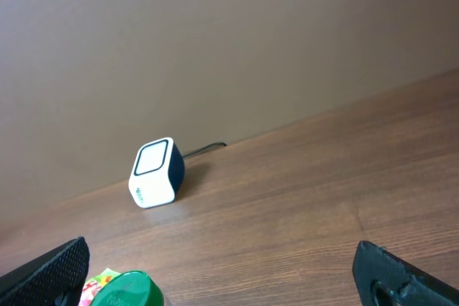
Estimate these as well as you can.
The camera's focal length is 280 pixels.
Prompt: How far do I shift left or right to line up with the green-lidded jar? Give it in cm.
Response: left 7.8

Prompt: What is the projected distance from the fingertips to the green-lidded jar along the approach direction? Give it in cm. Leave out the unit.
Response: 9.4

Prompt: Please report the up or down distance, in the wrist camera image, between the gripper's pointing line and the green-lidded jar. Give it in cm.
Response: down 13.7

